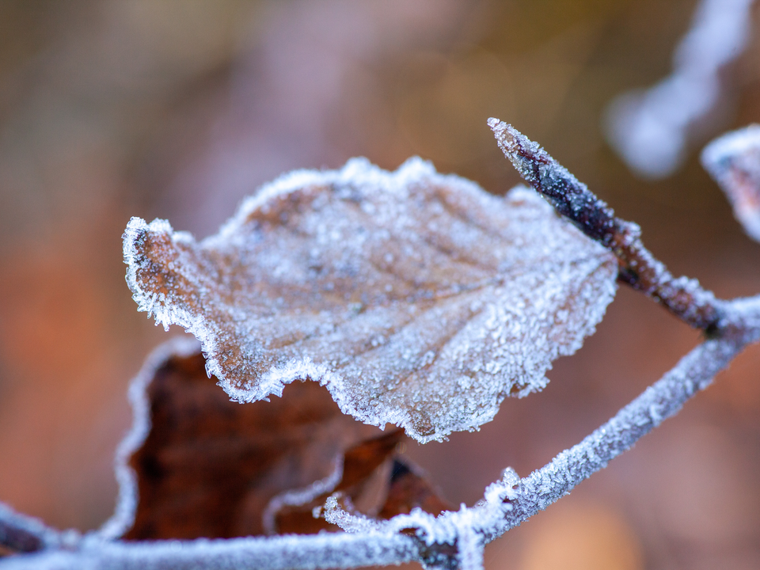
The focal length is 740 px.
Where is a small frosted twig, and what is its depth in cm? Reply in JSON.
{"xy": [607, 230], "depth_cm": 7.5}
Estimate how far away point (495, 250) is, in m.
0.086
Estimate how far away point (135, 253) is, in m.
0.070
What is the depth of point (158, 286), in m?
0.071
